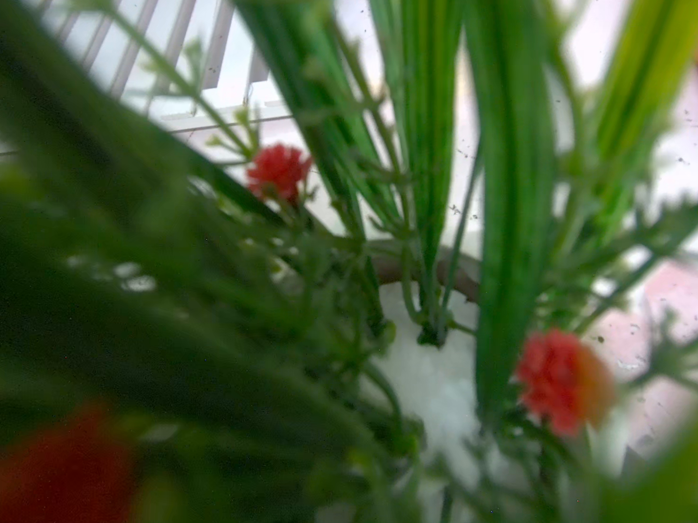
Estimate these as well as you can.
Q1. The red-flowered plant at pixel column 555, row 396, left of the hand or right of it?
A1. right

